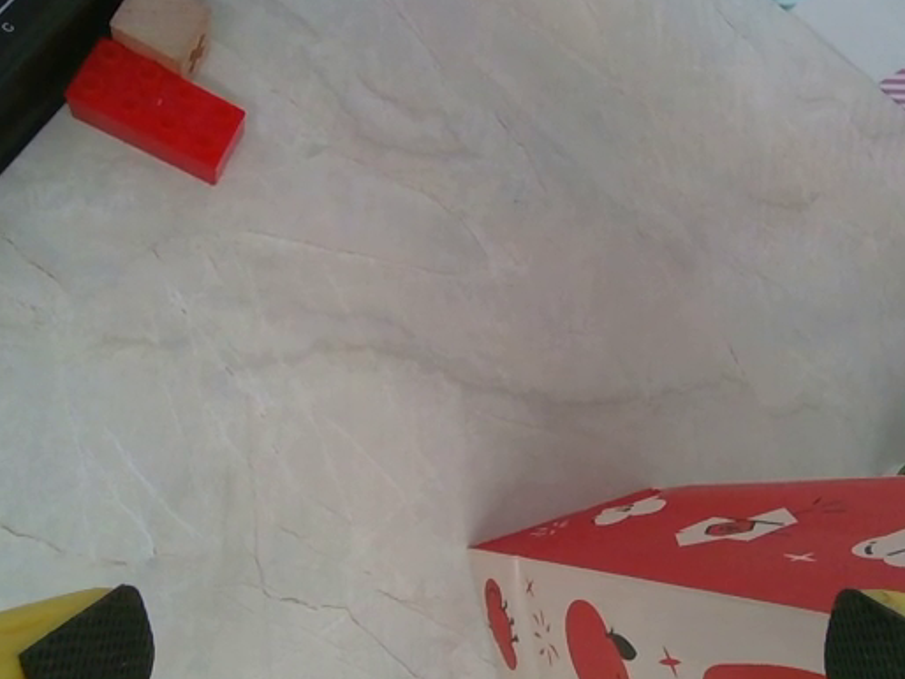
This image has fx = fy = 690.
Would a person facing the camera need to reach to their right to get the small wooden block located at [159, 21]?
yes
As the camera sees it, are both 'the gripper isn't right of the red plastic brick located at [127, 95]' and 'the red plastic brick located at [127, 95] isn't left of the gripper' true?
no
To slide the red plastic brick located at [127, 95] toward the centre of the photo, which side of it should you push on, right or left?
left
